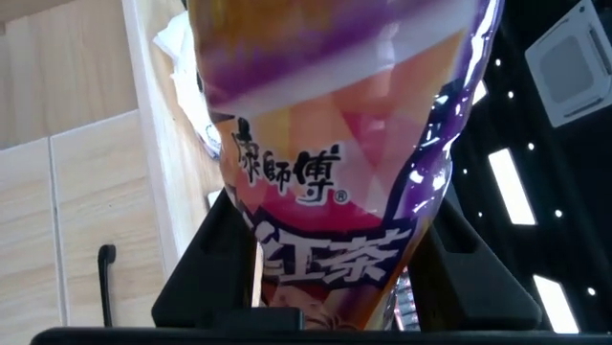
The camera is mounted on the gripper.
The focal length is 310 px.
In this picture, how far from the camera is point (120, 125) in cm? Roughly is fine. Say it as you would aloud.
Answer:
Forty centimetres.
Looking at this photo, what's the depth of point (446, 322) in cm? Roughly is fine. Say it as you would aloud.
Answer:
Seven centimetres.
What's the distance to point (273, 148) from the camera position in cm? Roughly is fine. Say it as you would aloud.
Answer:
Six centimetres.
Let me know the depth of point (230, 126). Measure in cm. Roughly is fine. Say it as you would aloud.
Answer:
Seven centimetres.
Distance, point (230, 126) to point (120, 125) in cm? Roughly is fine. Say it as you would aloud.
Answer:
Forty centimetres.
